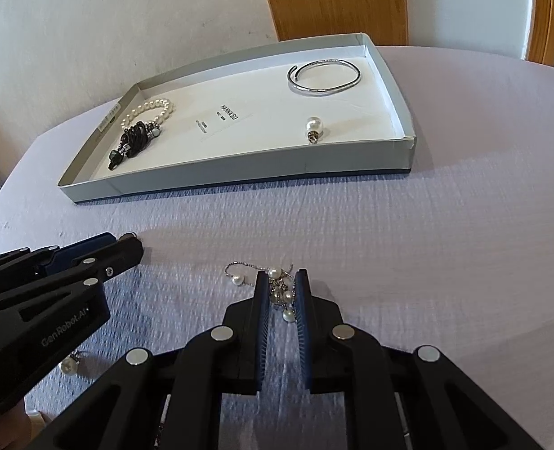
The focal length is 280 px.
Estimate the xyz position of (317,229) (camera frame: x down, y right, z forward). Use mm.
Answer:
(3, 22, 148)

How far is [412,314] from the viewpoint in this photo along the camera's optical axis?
11.1 cm

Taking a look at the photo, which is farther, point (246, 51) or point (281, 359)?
point (246, 51)

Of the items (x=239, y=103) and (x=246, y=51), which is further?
(x=246, y=51)

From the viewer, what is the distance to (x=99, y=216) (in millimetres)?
202

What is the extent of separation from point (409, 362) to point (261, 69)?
306 mm

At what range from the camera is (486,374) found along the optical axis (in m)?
0.084

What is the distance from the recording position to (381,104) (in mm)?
196

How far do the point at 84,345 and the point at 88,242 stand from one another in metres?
0.069

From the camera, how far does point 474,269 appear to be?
11.3 cm

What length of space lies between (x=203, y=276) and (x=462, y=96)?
0.250 meters

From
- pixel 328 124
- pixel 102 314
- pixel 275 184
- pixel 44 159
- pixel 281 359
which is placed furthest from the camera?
pixel 44 159

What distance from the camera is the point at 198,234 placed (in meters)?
0.165

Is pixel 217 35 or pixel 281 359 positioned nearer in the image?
pixel 281 359

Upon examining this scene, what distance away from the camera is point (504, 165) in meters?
0.139

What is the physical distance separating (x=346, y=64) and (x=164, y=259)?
0.244m

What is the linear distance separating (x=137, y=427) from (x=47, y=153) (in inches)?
19.67

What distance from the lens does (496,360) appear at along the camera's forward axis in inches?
3.36

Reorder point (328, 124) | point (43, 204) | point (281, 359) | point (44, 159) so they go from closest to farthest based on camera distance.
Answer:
point (281, 359), point (328, 124), point (43, 204), point (44, 159)

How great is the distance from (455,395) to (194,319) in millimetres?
122

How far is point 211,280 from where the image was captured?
0.477ft

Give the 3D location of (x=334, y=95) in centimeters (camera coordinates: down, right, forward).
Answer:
(-11.1, 4.9, 21.7)

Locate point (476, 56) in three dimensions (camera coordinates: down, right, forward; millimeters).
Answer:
(-201, 243, 225)
